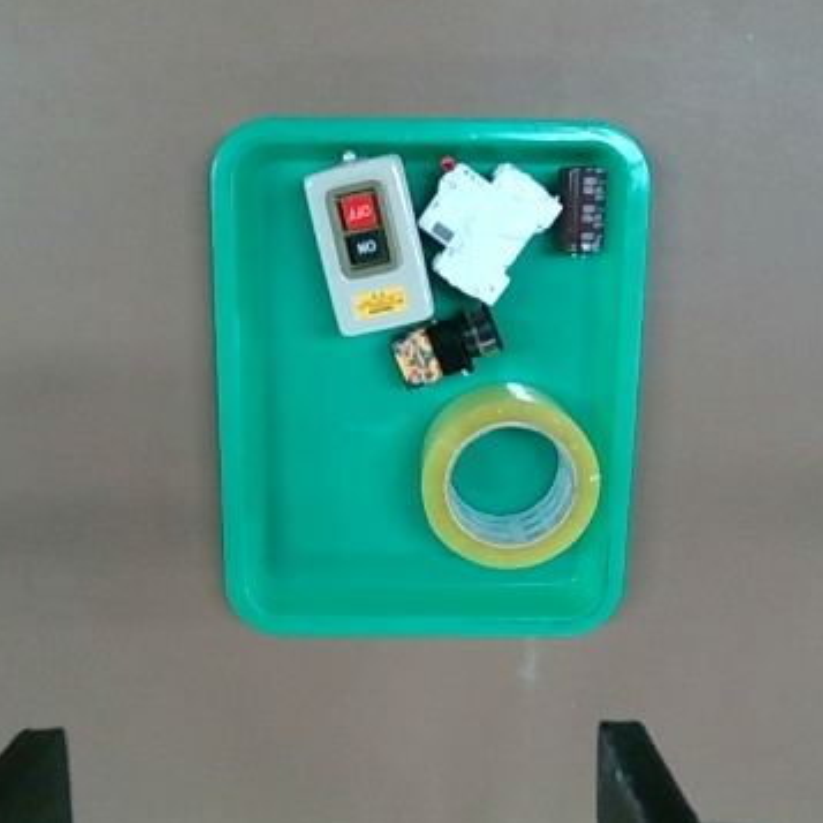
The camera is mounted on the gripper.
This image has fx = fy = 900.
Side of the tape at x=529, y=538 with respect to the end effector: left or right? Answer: Right
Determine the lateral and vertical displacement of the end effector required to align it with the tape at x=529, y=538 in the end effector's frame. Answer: 3.8 inches to the right, 2.3 inches down
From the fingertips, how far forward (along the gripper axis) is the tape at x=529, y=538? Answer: 16.0 inches
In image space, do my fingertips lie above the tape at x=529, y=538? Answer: No
